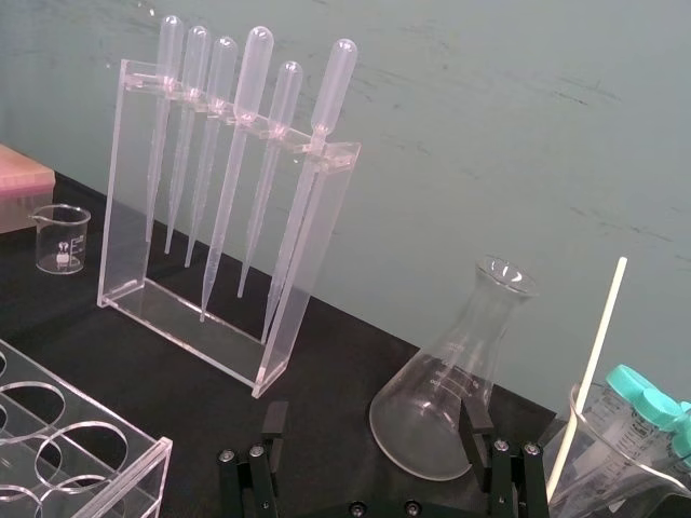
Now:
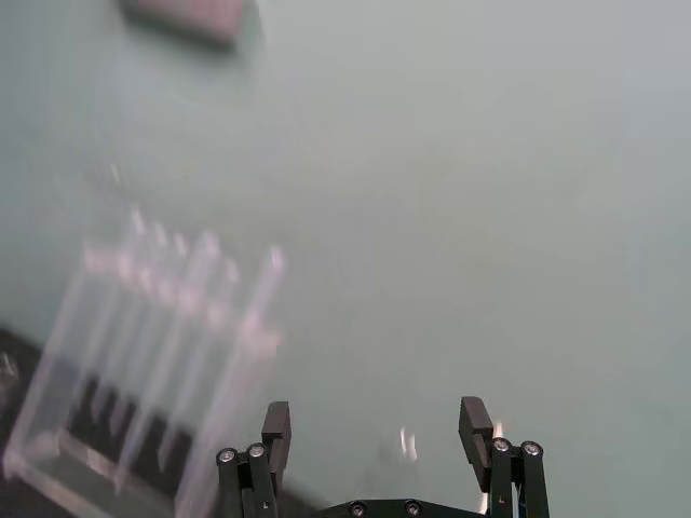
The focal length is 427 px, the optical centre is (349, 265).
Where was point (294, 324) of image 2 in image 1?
[361, 167]
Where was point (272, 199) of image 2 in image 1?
[326, 18]
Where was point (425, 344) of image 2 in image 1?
[511, 181]
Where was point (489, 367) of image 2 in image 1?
[586, 202]
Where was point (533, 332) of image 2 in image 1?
[647, 159]
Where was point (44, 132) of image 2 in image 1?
out of view
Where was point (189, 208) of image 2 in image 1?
[234, 43]
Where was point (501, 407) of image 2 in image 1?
[596, 246]
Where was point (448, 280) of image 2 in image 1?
[543, 100]
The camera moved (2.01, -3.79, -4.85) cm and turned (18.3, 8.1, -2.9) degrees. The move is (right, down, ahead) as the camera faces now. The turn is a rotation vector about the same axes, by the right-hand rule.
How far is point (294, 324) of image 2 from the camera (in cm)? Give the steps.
Match in image 1: (361, 167)
Lens distortion: small
Without the rotation = (361, 167) rotated by (-18.3, -8.1, 2.9) degrees = (302, 304)
Shift in y = 304 − 324 = -20 px
Pixels from centre = 304 − 265 = 39 px
Depth = (focal length × move down − pixels from centre × move ahead) / shift = (427 × (-3.79) − 39 × (-4.85)) / (-20) = (-1618.33 − (-189.15)) / (-20) = -1429.18 / (-20) = 71.5 cm
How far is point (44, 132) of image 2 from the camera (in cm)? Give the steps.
Match in image 1: out of view, so can't triangulate
Depth by eye ≈ 82.2 cm
